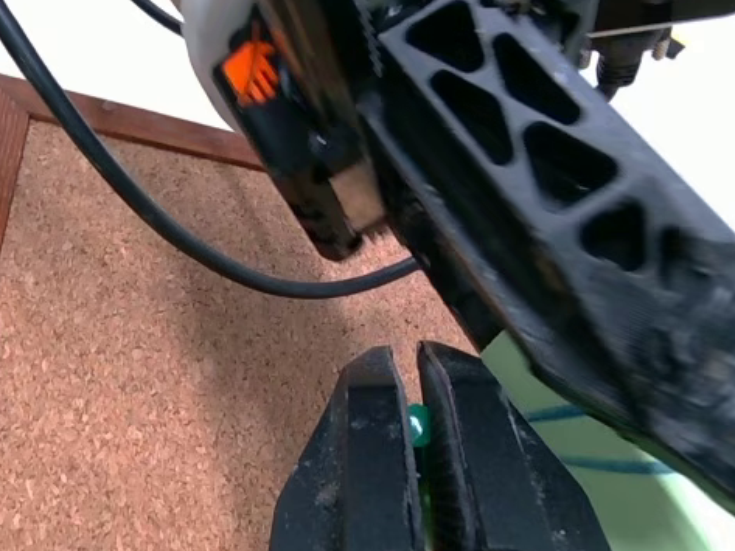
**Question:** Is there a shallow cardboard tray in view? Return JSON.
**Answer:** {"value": false}

